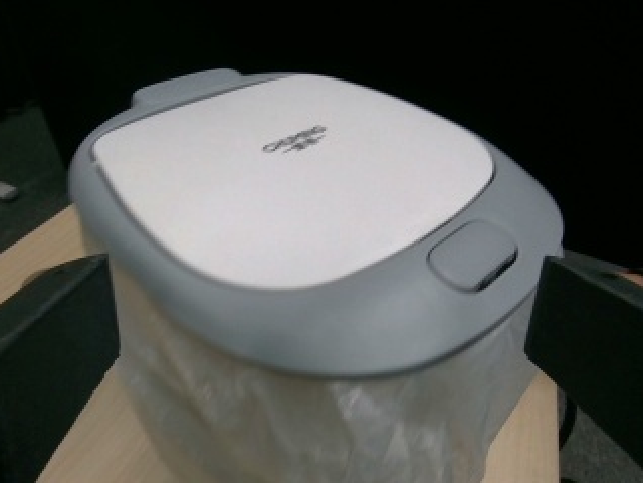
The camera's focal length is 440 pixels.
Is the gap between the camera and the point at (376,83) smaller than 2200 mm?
Yep
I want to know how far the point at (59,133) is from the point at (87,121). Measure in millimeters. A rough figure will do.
117
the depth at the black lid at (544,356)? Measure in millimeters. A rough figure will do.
Not in this picture
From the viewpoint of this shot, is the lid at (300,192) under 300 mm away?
Yep
